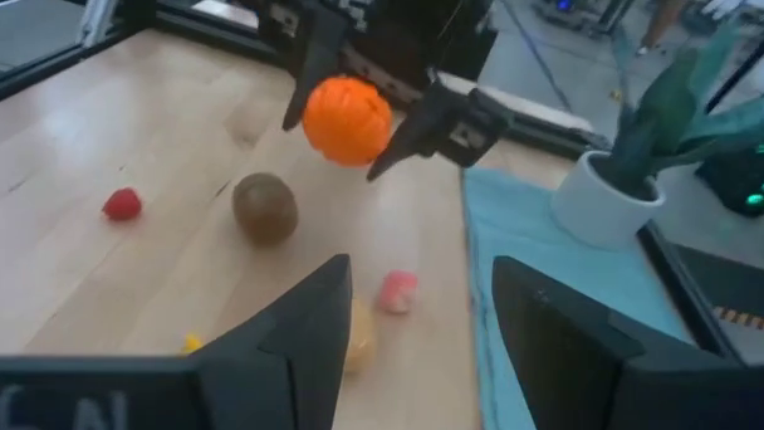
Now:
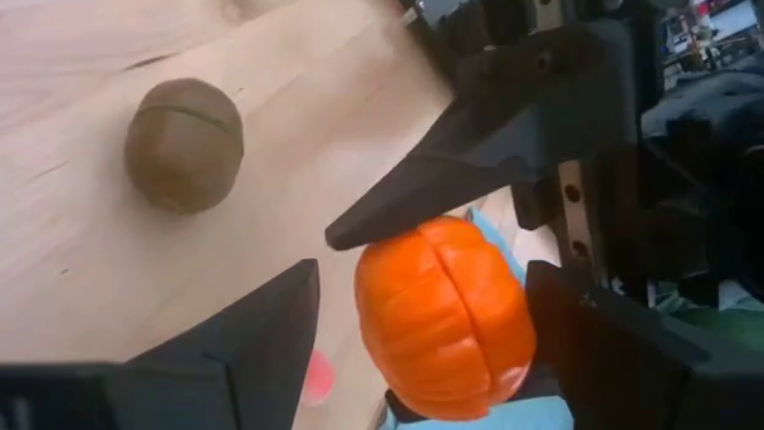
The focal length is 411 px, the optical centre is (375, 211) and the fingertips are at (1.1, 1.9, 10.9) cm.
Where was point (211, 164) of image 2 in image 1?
[281, 201]
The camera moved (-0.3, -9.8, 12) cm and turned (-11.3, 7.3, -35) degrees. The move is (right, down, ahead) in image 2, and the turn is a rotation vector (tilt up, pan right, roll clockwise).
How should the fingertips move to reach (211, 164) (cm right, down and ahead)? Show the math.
Match in image 1: (281, 201)
Lens distortion: small
With the camera's turn undone = (281, 201) rotated by (11.3, -7.3, 35) degrees = (272, 48)
Shift in y = 48 - 164 = -116 px
Pixels from centre = 48 - 211 = -163 px
Depth = (focal length · move down - pixels from centre · move ahead) / shift = (411 · (-9.8) - (-163) · 12) / (-116) = (-4027.8 - (-1956)) / (-116) = -2071.8 / (-116) = 17.9 cm
Right of the camera = (x - centre x) · depth / focal length = (211 - 375) · 17.9 / 411 = -7.1 cm
Down from the camera = (y - centre y) · depth / focal length = (164 - 211) · 17.9 / 411 = -2.0 cm
From the fingertips = (right, down, depth) - fingertips = (-7.1, -2.0, 17.9) - (1.1, 1.9, 10.9) = (-8.2, -3.9, 7.0) cm
Is that point where the fingertips would close? no
